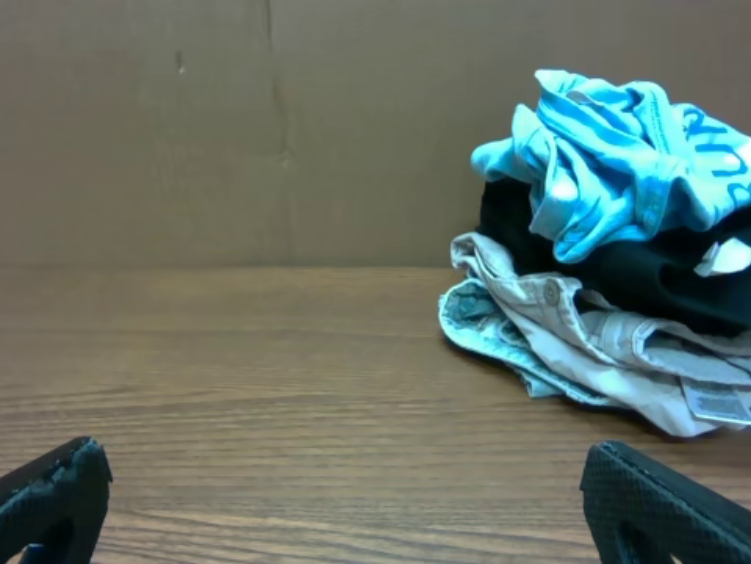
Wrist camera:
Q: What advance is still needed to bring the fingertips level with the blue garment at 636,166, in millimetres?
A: ~247 mm.
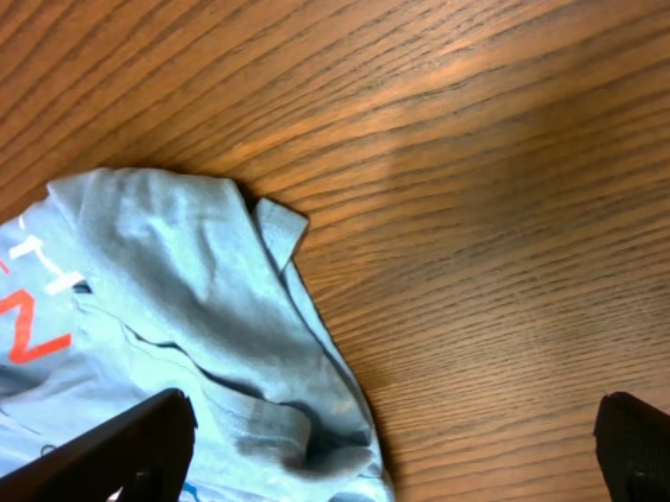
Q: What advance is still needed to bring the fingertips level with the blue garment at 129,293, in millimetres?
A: ~80 mm.
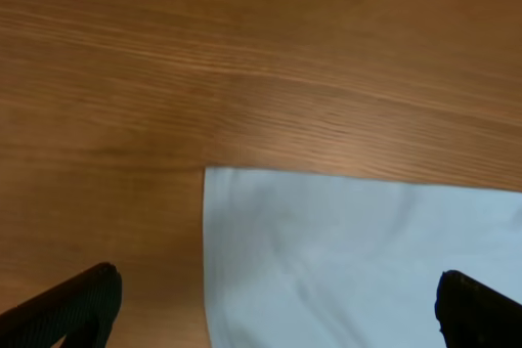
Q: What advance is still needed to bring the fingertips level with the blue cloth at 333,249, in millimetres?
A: ~155 mm.
